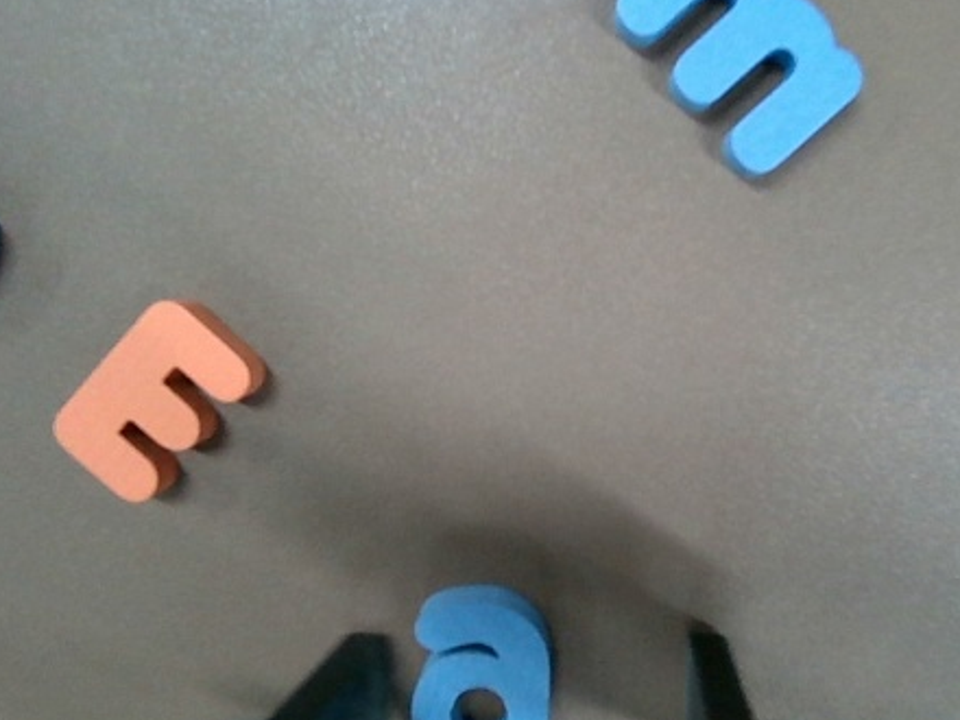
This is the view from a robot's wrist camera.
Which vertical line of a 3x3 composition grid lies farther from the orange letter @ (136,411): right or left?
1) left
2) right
2
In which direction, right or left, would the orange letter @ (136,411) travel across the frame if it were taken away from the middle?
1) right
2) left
2
